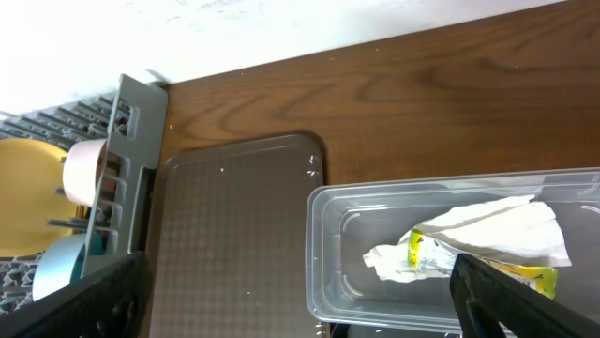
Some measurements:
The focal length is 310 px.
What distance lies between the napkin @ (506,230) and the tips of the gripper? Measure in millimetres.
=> Close to 316 mm.
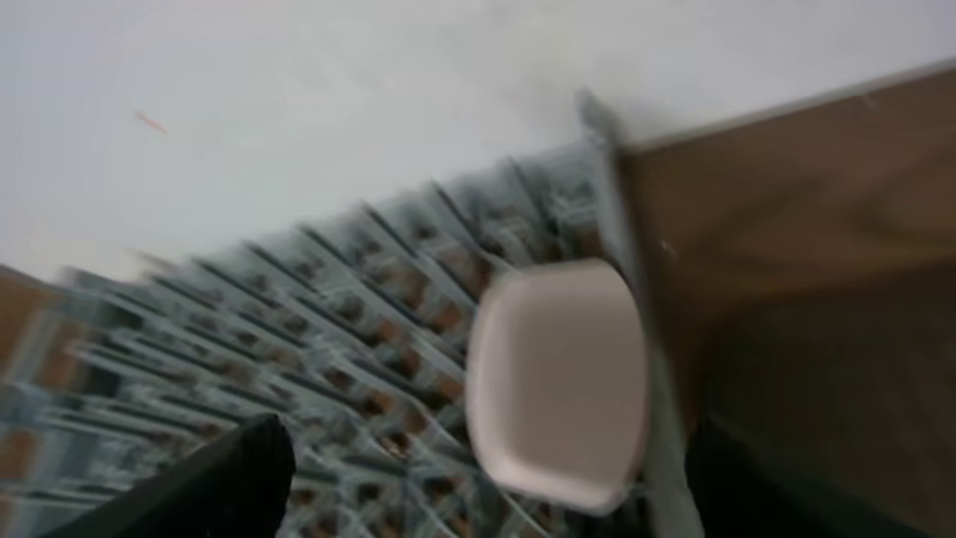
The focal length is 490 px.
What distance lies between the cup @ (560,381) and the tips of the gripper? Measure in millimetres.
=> Close to 106 mm.
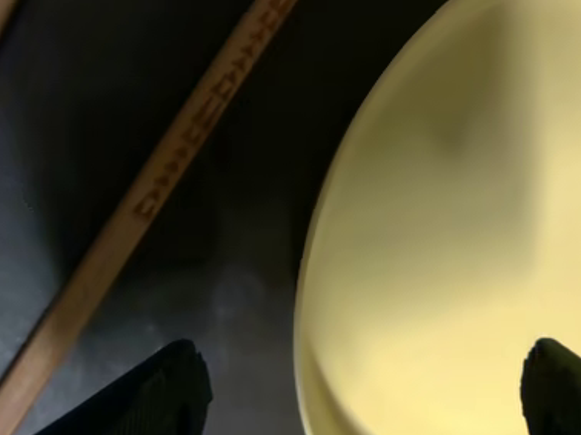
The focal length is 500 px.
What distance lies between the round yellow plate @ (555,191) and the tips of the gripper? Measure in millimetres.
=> Close to 94 mm.
